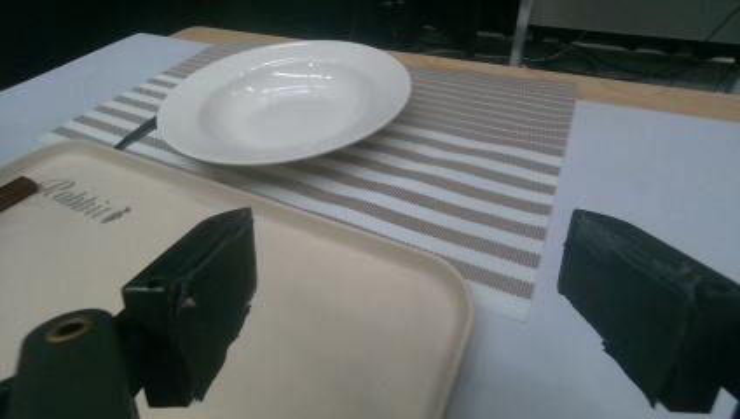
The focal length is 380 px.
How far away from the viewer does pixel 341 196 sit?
27.3 cm

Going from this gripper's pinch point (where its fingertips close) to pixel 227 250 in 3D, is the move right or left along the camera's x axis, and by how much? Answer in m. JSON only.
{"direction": "left", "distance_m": 0.037}

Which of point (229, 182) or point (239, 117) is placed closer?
point (229, 182)

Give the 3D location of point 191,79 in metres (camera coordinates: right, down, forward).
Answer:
(-0.167, -0.121, 0.353)

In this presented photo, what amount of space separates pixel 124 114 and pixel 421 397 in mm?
392

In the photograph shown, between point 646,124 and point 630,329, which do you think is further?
point 646,124

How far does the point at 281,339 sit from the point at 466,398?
0.094m

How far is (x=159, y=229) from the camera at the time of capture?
0.258 metres

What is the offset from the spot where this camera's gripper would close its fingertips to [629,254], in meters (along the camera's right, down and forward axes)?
(0.039, 0.002, -0.043)

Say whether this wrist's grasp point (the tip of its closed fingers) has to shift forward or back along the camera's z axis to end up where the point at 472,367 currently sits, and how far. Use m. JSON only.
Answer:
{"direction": "forward", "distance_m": 0.068}

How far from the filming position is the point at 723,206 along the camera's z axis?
241mm

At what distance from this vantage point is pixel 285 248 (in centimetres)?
23.8

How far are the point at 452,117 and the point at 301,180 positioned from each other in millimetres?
149

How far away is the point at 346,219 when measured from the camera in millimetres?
256

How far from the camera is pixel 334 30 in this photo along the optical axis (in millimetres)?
1502

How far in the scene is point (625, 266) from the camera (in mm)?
70

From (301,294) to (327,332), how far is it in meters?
0.029

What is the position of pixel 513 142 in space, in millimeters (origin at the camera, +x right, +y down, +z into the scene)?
(117, -54, 306)

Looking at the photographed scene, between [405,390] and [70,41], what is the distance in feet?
2.654

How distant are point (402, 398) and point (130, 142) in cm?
32.6

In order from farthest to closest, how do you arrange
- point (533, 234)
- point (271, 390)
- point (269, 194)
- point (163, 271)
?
point (269, 194), point (533, 234), point (271, 390), point (163, 271)

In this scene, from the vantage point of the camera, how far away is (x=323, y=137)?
12.46 inches

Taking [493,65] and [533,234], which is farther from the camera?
[493,65]

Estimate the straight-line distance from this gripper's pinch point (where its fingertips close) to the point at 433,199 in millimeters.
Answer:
156

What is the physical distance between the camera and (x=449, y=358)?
0.178 meters

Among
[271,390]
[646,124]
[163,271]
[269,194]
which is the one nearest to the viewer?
[163,271]

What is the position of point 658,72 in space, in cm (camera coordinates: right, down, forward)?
(125.6, -59.3, 163.3)
